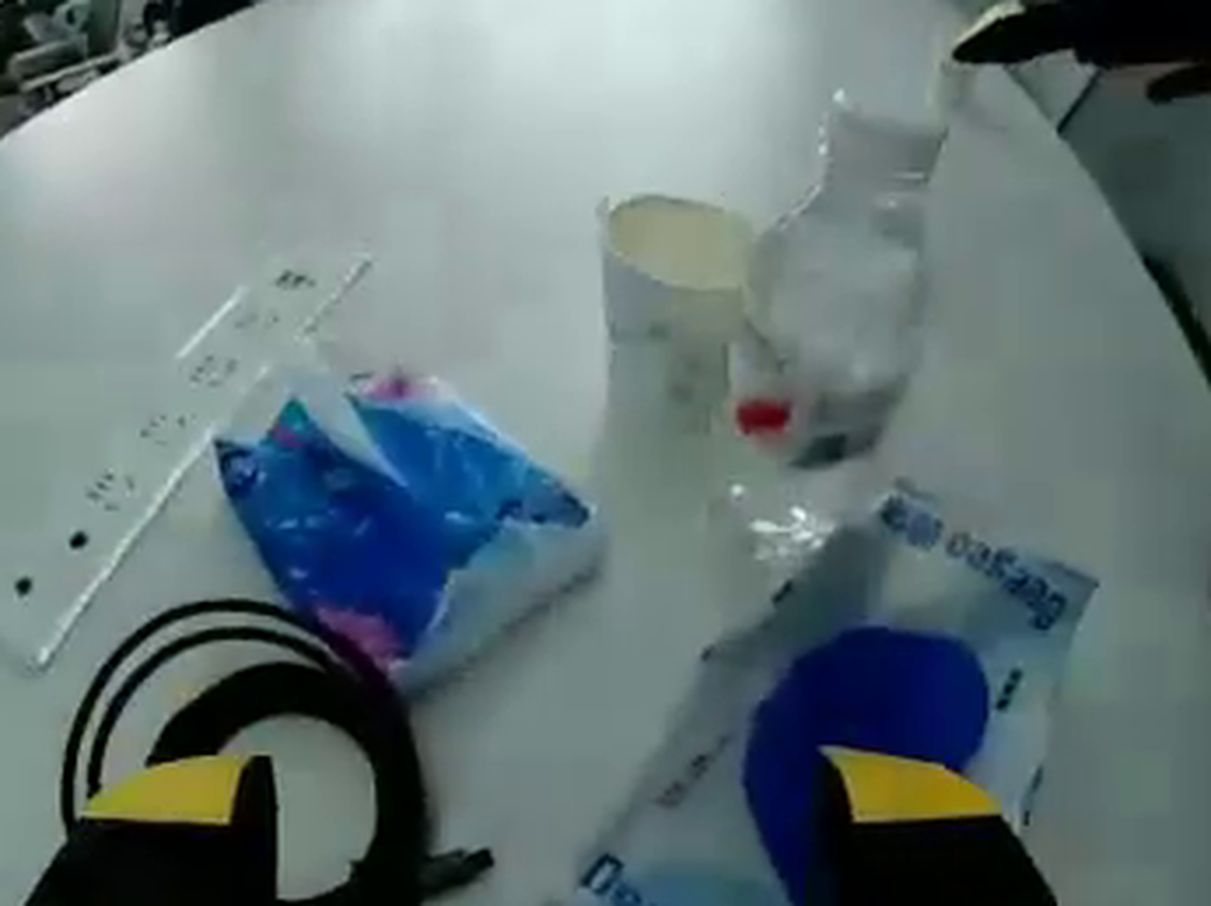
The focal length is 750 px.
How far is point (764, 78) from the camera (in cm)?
70.0
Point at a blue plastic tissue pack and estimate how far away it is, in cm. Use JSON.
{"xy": [925, 634], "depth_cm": 24.9}
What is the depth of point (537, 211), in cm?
48.1
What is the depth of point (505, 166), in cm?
53.1
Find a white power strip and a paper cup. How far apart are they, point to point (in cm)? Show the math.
White power strip: pixel (61, 564), depth ≈ 27.7 cm
Paper cup: pixel (673, 337), depth ≈ 29.6 cm
Gap across the image ≈ 29.3 cm
Depth gap = 29.6 - 27.7 = 1.9 cm
Distance = √(gap across the image² + depth gap²) = √(29.3² + 1.9²) = 29.4 cm
